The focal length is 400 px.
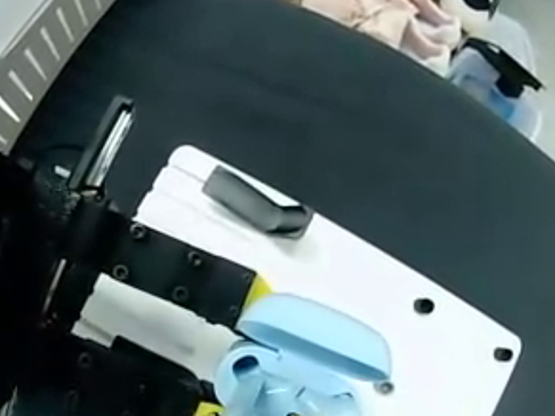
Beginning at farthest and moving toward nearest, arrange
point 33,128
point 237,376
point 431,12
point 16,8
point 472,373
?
point 431,12
point 16,8
point 33,128
point 472,373
point 237,376

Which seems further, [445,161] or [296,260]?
[445,161]

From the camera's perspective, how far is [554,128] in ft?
4.149

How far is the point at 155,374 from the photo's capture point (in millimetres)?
118

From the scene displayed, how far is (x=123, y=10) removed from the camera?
1.036ft

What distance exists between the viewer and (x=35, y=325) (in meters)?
0.105

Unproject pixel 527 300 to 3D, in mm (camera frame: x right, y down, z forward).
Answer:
(206, 68, 278)

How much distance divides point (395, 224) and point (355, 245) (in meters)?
0.039

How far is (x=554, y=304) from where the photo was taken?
11.02 inches

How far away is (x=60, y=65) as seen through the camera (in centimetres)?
29.0

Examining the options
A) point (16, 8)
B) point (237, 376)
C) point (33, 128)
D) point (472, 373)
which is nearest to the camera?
point (237, 376)

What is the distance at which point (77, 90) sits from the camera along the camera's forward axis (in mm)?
291

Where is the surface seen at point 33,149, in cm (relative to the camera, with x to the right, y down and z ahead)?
(-19.1, -5.2, 27.5)

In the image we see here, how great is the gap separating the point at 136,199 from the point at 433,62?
0.460m

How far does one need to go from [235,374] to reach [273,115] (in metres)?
0.221

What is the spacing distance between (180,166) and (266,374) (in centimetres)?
18.8

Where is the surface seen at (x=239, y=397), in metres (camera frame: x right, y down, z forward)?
(-0.011, 0.055, 0.107)

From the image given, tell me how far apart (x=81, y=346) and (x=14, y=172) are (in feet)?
0.190

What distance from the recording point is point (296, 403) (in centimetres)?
11.0

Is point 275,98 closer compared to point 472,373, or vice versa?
point 472,373

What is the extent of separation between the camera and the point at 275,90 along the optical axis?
0.302 m

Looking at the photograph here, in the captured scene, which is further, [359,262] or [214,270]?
[359,262]

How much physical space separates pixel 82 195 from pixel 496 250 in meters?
0.293
